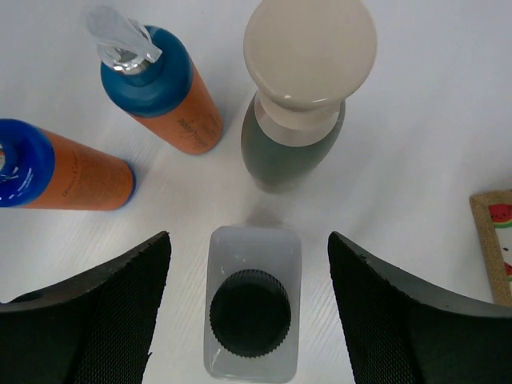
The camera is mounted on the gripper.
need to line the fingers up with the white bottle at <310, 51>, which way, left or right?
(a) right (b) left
a
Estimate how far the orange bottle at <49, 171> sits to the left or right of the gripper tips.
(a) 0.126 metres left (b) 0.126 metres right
a
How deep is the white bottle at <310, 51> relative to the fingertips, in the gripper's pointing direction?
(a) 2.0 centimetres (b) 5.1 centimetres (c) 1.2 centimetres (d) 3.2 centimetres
d
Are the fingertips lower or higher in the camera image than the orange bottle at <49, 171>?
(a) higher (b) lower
b
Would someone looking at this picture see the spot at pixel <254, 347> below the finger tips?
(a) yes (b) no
a
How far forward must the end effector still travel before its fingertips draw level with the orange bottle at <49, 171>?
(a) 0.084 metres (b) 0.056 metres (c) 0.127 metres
b
